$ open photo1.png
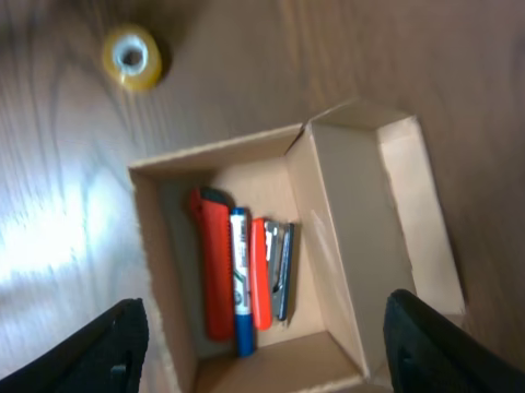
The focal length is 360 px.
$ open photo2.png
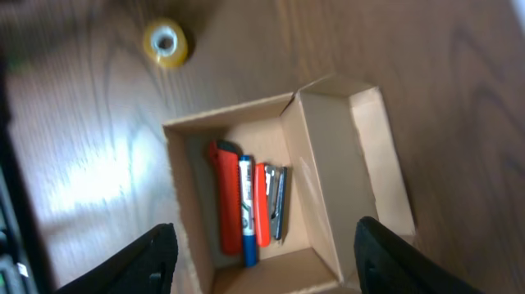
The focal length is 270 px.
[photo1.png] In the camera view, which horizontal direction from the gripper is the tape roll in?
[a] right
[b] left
[b]
